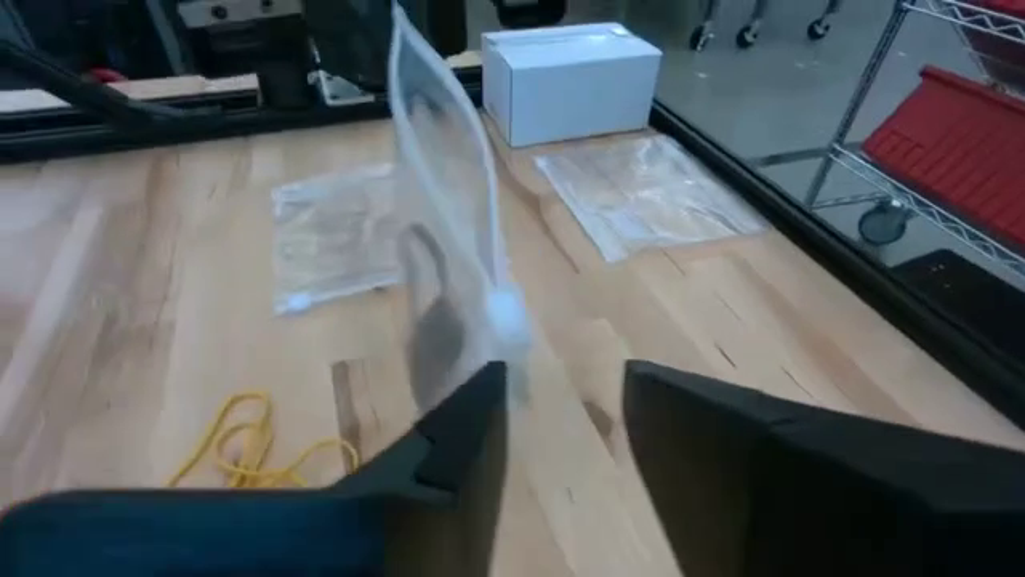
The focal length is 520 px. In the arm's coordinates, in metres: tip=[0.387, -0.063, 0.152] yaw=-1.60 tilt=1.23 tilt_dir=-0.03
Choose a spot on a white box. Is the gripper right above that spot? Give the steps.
White box: at (572, 77)
Where the gripper would land: below the image
Gap right in the image ≈ 0.043 m
Gap up in the image ≈ 0.431 m
Image right, in the arm's axes = (cos(yaw), sin(yaw)) = (cos(-1.60), sin(-1.60)) = (-0.029, -1.000)
Image up, in the arm's axes = (-sin(yaw), cos(yaw)) = (1.000, -0.029)
Move = gap right × image right + gap up × image up = 0.043 × (-0.029, -1.000) + 0.431 × (1.000, -0.029) = (0.430, -0.055) m
New position = tip + move = (0.387, -0.063) + (0.430, -0.055) = (0.817, -0.118) m
Length of the move = √(0.430² + (-0.055)²) = 0.434 m
Lined up (within 0.02 m)? 0.434 ≥ 0.02, so no
